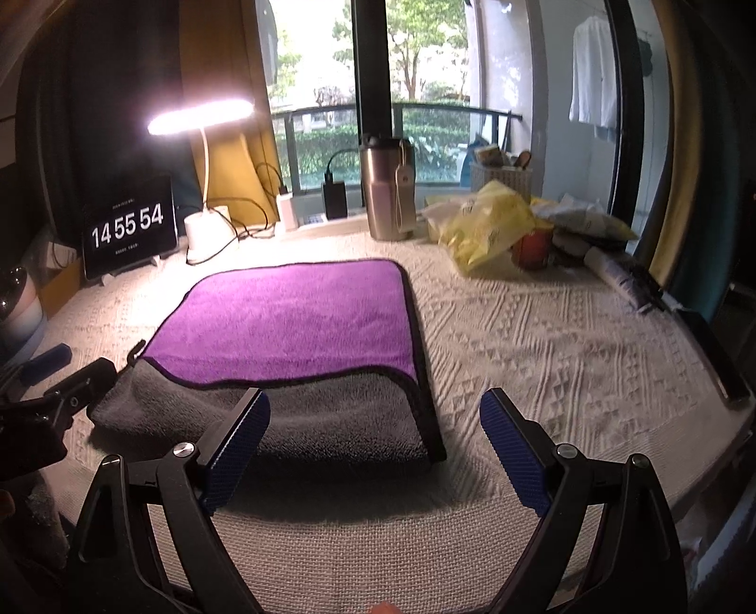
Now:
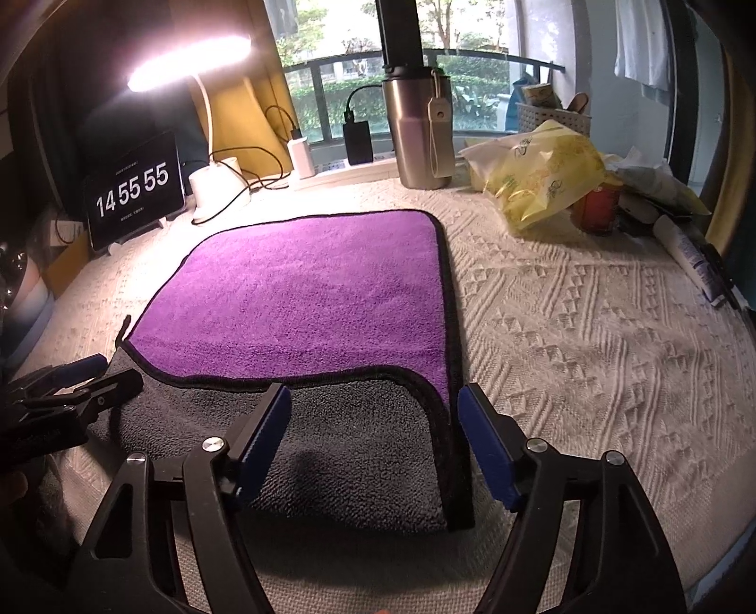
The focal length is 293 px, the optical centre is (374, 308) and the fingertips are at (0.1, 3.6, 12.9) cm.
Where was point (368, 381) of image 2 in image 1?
[360, 375]
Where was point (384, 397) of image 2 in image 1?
[373, 384]
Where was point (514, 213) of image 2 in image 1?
[463, 258]
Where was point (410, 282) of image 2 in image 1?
[384, 311]
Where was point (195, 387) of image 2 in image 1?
[220, 388]
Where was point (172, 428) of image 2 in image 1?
[213, 416]
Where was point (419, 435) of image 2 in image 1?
[400, 403]
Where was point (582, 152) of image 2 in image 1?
[516, 206]
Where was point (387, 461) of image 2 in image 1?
[381, 419]
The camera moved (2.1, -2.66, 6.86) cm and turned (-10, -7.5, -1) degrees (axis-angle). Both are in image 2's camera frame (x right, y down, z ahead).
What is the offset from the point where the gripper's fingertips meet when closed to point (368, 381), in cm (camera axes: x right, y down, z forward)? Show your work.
Same point in image 1: (360, 375)
Lens distortion: small
Without the rotation = (360, 375) rotated by (10, 7.5, 1) degrees = (398, 323)
Shift in y = 323 − 381 = -58 px
Pixels from centre = 323 − 308 = 15 px
Depth = (focal length × move down − pixels from centre × move ahead) ÷ shift = (293 × (-2.66) − 15 × 6.86) ÷ (-58) = (-779.38 − 102.9) ÷ (-58) = -882.28 ÷ (-58) = 15.2 cm
Right of the camera = (x − centre x) × depth ÷ focal length = (368 − 374) × 15.2 ÷ 293 = -0.3 cm
Down from the camera = (y − centre y) × depth ÷ focal length = (381 − 308) × 15.2 ÷ 293 = 3.8 cm
From the fingertips = (right, down, depth) − fingertips = (-0.3, 3.8, 15.2) − (0.1, 3.6, 12.9) = (-0.4, 0.2, 2.3) cm
Would closing now pinch that exact spot? no
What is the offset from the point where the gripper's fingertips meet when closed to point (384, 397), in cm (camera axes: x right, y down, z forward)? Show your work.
Same point in image 1: (373, 384)
Lens distortion: small
Without the rotation = (373, 384) rotated by (10, 7.5, 1) degrees = (410, 332)
Shift in y = 332 − 397 = -65 px
Pixels from centre = 332 − 308 = 24 px
Depth = (focal length × move down − pixels from centre × move ahead) ÷ shift = (293 × (-2.66) − 24 × 6.86) ÷ (-65) = (-779.38 − 164.64) ÷ (-65) = -944.02 ÷ (-65) = 14.5 cm
Right of the camera ≈ 0.5 cm
Down from the camera ≈ 4.6 cm
From the fingertips = (right, down, depth) − fingertips = (0.5, 4.6, 14.5) − (0.1, 3.6, 12.9) = (0.4, 1.0, 1.6) cm
Would closing now pinch that exact spot? maybe
